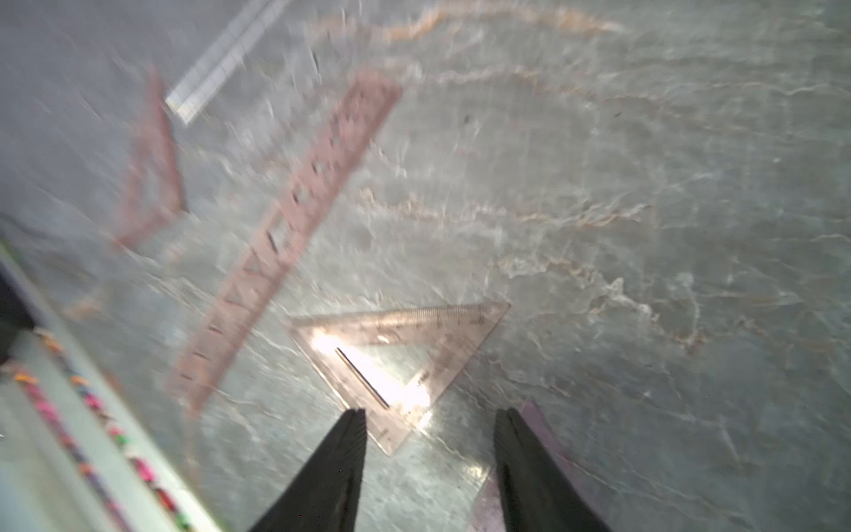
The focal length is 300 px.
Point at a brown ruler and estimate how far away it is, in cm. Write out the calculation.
Location: (285, 239)
Endpoints: (181, 396), (382, 77)
Size in pixels = √((382 - 181)² + (396 - 77)²) = 377 px
Actual size ≈ 20.9 cm
Depth = focal length · actual size / size in pixels = 300 · 20.9 / 377 = 16.6 cm
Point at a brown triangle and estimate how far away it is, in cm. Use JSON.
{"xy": [404, 340], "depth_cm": 14.7}
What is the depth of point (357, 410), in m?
0.094
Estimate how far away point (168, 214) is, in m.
0.196
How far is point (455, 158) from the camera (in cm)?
15.3
